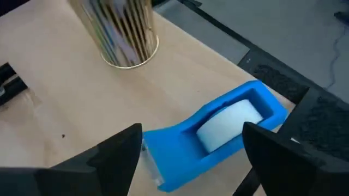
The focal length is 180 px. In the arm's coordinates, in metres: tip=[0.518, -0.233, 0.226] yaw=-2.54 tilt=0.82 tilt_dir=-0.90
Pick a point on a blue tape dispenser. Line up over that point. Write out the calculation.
Blue tape dispenser: at (218, 133)
Going straight down, the gripper lands at: (191, 142)
Offset right in the image ≈ 0.019 m
Offset up in the image ≈ 0.001 m
Image right, in the arm's axes = (cos(yaw), sin(yaw)) = (cos(-2.54), sin(-2.54)) = (-0.824, -0.566)
Image up, in the arm's axes = (-sin(yaw), cos(yaw)) = (0.566, -0.824)
Move = offset right · image right + offset up · image up = 0.019 · (-0.824, -0.566) + 0.001 · (0.566, -0.824) = (-0.015, -0.012) m
Target = tip + move = (0.518, -0.233) + (-0.015, -0.012) = (0.503, -0.245) m
Distance to move = √((-0.015)² + (-0.012)²) = 0.019 m
Lined up before moving (within 0.02 m)? 0.019 < 0.02, so yes
